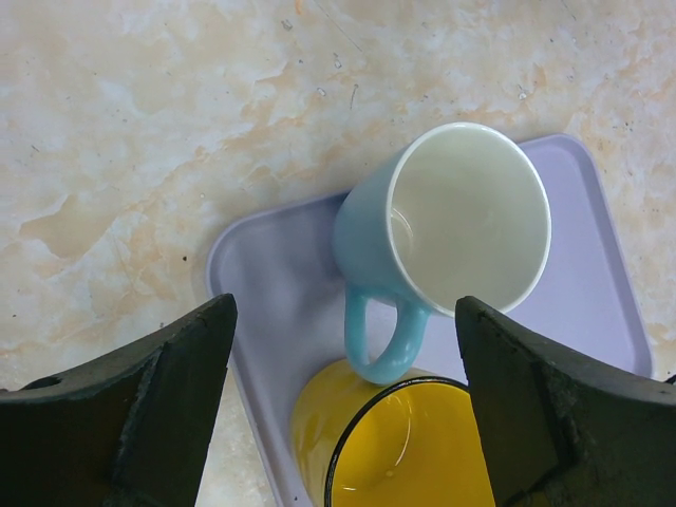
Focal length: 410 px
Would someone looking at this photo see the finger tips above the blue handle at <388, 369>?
yes
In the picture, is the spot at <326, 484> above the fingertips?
no
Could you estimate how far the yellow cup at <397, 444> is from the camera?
245 millimeters
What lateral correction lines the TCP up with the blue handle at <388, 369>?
17 millimeters to the right
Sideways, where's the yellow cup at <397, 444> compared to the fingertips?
32 millimeters to the right
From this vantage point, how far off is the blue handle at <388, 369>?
166 millimeters
